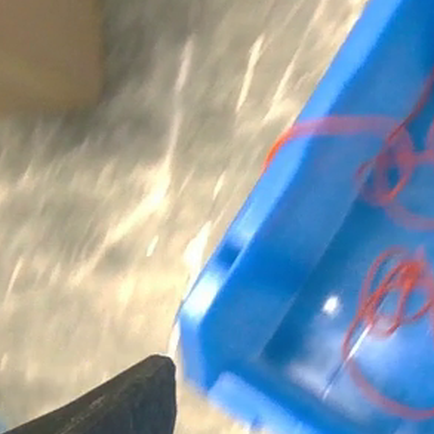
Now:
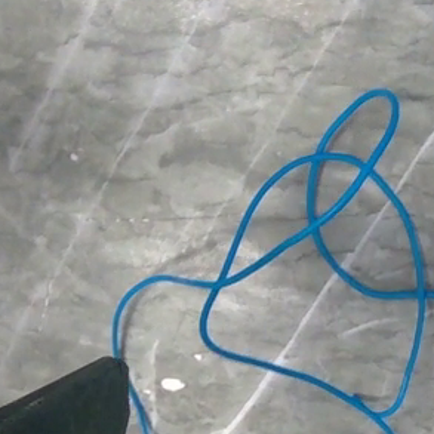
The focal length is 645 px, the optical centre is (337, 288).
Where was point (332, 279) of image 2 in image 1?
out of view
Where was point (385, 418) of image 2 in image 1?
out of view
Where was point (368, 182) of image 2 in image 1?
out of view
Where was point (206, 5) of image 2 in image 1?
out of view
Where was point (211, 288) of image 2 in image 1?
out of view
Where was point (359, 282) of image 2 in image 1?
out of view
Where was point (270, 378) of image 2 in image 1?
out of view
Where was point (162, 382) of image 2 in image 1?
out of view
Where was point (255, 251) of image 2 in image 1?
out of view
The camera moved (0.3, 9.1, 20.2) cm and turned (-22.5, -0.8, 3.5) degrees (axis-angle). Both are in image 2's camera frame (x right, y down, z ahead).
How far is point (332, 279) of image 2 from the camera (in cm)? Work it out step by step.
In image 1: out of view, so can't triangulate
Depth ≈ 20.2 cm
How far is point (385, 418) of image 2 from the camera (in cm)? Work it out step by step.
In image 1: out of view, so can't triangulate
Depth ≈ 21.5 cm
